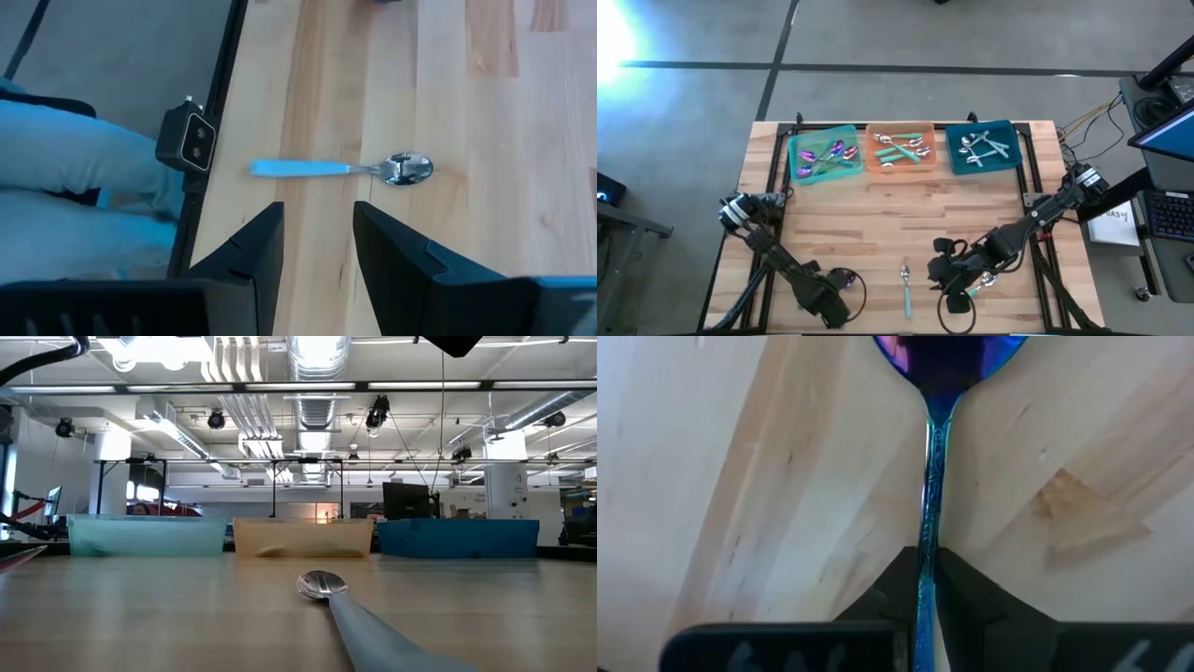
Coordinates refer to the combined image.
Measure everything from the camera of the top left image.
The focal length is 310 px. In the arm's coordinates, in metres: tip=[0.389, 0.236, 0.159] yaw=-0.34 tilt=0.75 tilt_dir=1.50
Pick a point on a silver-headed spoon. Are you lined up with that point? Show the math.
Silver-headed spoon: at (345, 168)
Where the gripper would land, going straight down: (357, 255)
Error right in the image ≈ -0.004 m
Error up in the image ≈ 0.072 m
Image right, in the arm's axes = (cos(yaw), sin(yaw)) = (cos(-0.34), sin(-0.34)) = (0.943, -0.333)
Image up, in the arm's axes = (-sin(yaw), cos(yaw)) = (0.333, 0.943)
Move = error right × image right + error up × image up = -0.004 × (0.943, -0.333) + 0.072 × (0.333, 0.943) = (0.020, 0.069) m
New position = tip + move = (0.389, 0.236) + (0.020, 0.069) = (0.409, 0.305) m
Distance to move = √(0.020² + 0.069²) = 0.072 m
Lined up (within 0.02 m)? 0.072 ≥ 0.02, so no
